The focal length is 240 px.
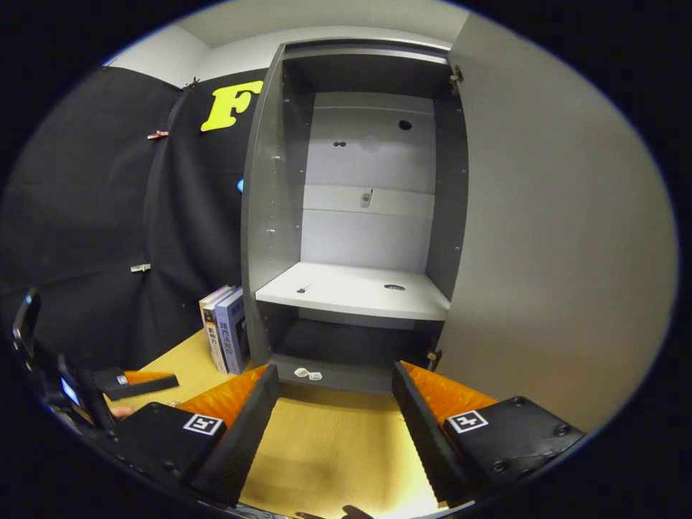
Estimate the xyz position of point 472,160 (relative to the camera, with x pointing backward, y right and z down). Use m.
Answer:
(-0.303, 0.206, -0.182)

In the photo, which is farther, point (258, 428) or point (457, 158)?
point (457, 158)

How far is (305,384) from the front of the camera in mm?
386

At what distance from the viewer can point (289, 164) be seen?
465mm

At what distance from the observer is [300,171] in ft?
1.775

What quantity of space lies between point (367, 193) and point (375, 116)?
0.280 m

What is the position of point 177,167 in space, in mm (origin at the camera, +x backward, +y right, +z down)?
(-720, -707, -452)

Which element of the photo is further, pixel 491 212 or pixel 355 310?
pixel 355 310

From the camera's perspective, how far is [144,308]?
2.331ft

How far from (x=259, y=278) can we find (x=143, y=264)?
798 millimetres

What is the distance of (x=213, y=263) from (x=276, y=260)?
493 millimetres

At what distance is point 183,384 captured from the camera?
420 mm

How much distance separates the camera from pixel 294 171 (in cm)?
50.5

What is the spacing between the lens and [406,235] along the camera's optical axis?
0.603m

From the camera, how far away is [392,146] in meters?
0.567

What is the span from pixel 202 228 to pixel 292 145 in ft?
1.805

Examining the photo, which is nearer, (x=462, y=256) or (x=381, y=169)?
(x=462, y=256)
